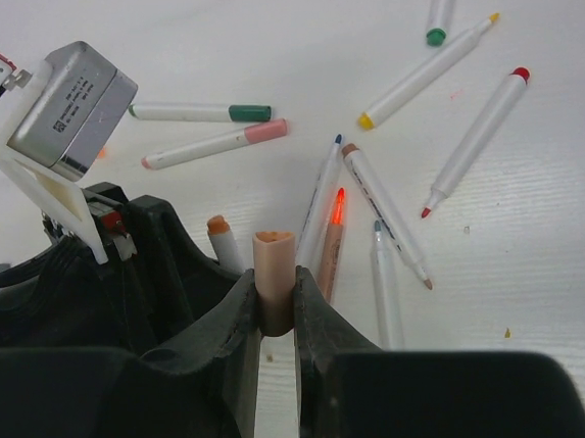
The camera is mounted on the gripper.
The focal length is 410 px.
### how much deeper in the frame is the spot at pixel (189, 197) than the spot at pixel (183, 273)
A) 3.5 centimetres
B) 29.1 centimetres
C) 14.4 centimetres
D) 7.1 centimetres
C

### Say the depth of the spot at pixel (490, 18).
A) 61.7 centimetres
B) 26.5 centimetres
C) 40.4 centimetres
B

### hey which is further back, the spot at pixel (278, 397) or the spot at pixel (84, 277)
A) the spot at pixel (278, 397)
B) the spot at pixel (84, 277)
A

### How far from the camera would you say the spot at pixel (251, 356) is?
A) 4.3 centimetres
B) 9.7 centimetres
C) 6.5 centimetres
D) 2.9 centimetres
B

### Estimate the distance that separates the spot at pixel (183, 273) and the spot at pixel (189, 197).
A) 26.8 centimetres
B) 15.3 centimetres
B

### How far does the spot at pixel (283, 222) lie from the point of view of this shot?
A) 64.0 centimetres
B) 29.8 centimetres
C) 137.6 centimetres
B

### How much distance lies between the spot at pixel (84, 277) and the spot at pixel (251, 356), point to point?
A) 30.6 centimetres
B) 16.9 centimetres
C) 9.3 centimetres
C

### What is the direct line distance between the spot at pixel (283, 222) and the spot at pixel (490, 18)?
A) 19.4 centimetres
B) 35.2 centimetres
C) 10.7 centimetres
A

